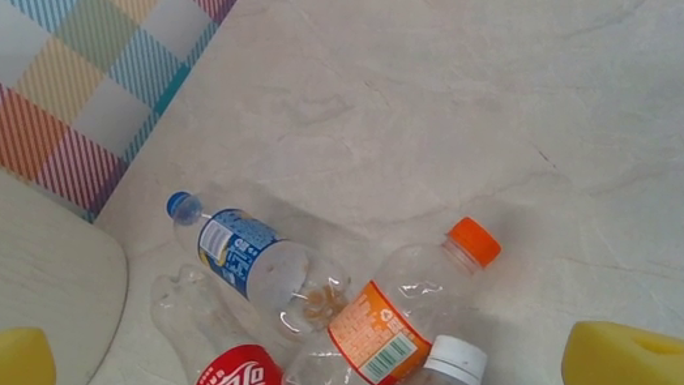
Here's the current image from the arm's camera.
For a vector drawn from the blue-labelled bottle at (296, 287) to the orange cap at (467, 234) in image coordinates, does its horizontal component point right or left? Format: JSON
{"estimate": "right"}
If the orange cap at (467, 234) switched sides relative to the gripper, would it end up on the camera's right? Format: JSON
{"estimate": "no"}
